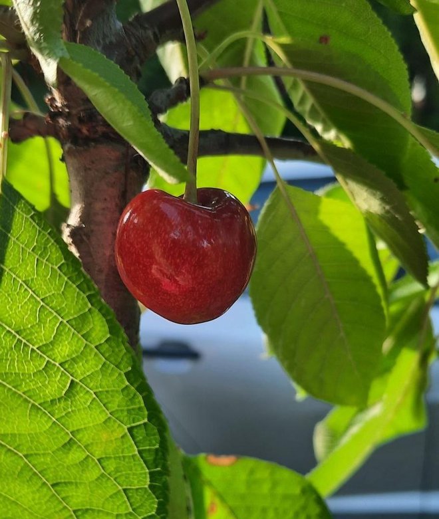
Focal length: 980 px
The direct distance between the red cherry at (185,253) and the dark green leaf at (318,294) works out to 6.9 centimetres.
In the comparison between the dark green leaf at (318,294) and the red cherry at (185,253), the closer to the camera is the red cherry.
The distance between the lens and the surface at (436,44) is 18.0 centimetres.
By my estimate, the surface at (352,305) is 21.3 centimetres from the camera.
Along the camera's viewing axis, the surface at (171,246) is 15.2 centimetres out.
The scene depth at the surface at (228,252) is 15.3 centimetres.
